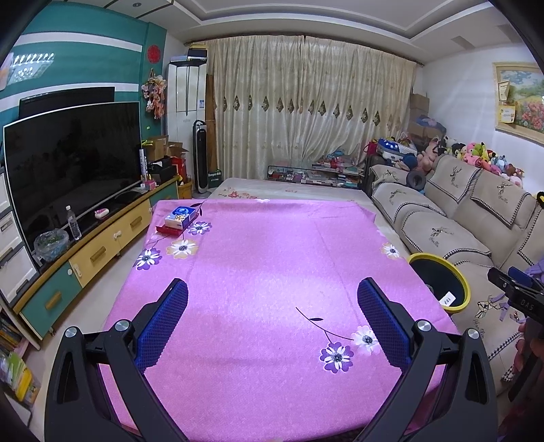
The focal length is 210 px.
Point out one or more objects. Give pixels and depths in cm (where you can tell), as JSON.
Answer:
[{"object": "TV", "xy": [71, 163]}, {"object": "water bottle", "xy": [74, 224]}, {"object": "low cabinet", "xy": [102, 248], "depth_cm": 112.5}, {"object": "red box", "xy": [170, 231], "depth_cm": 44.8}, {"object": "pink table", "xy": [258, 272], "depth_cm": 36.5}]

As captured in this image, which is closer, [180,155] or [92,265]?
[92,265]

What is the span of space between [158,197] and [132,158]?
47.9 cm

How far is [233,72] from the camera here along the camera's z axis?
2.308 metres

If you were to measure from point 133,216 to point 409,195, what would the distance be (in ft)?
7.848

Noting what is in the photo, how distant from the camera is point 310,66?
217.8 cm

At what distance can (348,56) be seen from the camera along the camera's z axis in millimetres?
2003

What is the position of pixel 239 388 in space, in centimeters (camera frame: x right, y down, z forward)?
(-3.5, 18.8, 18.2)

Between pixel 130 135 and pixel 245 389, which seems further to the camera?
pixel 130 135

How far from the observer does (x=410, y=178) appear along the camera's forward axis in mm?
1862

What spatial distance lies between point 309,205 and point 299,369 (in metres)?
0.453

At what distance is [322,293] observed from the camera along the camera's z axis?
32.5 centimetres

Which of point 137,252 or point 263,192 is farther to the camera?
point 263,192

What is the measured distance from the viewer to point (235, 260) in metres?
0.388

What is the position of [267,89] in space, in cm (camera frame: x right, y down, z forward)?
(-4.4, -182.6, 242.5)

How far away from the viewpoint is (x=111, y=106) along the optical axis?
3.867ft

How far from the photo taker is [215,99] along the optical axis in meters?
2.503

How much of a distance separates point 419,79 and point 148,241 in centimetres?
360.4
